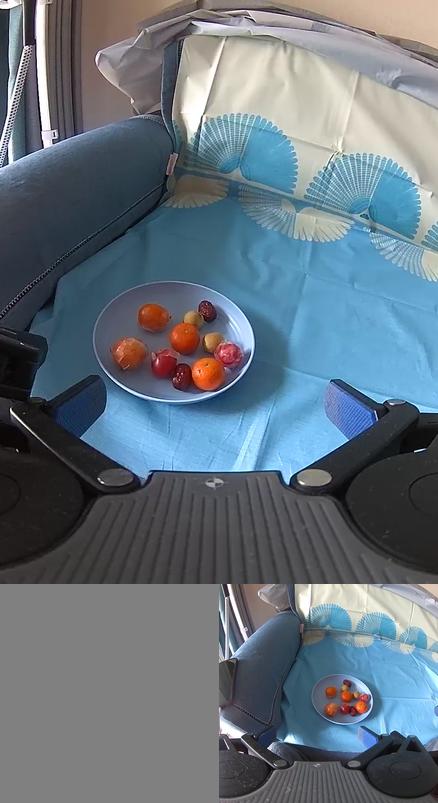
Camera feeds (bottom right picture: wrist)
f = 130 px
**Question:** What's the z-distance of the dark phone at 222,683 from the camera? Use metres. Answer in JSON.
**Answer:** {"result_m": 0.218}

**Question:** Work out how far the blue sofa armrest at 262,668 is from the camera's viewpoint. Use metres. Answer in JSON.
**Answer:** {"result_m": 0.318}

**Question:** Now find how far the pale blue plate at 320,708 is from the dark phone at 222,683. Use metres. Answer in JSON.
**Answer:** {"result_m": 0.278}

